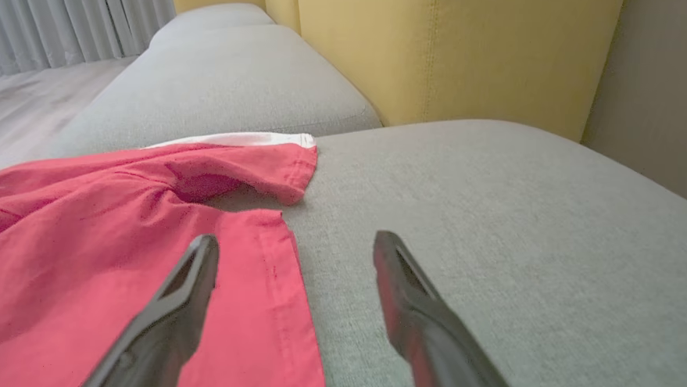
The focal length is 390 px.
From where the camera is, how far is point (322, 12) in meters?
1.059

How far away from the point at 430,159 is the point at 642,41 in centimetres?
44.3

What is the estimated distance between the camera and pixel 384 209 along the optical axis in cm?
29.4

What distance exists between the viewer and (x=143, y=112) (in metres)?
0.593

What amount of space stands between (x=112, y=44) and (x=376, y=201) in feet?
11.741

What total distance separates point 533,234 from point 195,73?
67.1 centimetres

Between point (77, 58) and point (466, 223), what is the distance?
12.272 feet

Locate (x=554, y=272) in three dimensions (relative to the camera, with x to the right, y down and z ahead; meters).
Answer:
(0.123, 0.047, 0.241)

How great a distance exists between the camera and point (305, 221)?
277 millimetres

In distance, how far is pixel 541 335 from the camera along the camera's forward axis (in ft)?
0.663

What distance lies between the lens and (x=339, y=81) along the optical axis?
0.734m

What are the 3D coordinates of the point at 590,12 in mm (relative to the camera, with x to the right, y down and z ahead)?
(330, -243, 569)

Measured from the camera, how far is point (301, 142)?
0.396 metres

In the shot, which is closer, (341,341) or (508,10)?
(341,341)

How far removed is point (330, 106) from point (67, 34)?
338.0 cm

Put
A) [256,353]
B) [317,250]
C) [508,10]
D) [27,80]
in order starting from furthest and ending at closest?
[27,80] → [508,10] → [317,250] → [256,353]

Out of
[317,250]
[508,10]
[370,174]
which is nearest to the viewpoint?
[317,250]

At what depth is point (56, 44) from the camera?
114.35 inches

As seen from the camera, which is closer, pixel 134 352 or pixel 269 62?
pixel 134 352

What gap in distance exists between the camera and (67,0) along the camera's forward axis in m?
2.805

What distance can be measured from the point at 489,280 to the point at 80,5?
3.726m

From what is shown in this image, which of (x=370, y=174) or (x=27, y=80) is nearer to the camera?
(x=370, y=174)

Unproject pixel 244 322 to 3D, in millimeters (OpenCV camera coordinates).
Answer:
(-51, 66, 190)
